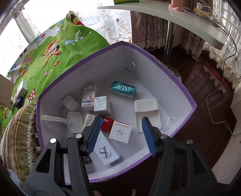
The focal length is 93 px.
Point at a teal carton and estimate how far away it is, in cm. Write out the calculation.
Position in the image: (123, 89)
Edges: (111, 86), (135, 93)
Span in pixels = sqrt((135 - 111)**2 + (93 - 86)**2) = 25 px
Actual span ~ 7.2 cm
Distance = focal length * actual span / span in pixels = 93 * 7.2 / 25 = 26.8 cm
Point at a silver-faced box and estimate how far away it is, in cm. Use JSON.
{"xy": [102, 105], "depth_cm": 22.1}
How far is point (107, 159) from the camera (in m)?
0.166
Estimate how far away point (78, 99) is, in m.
0.291
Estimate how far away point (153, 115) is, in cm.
22.6
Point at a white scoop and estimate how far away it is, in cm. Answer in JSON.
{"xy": [147, 112], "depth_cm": 22.9}
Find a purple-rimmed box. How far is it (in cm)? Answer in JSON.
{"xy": [172, 77], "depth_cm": 15.4}
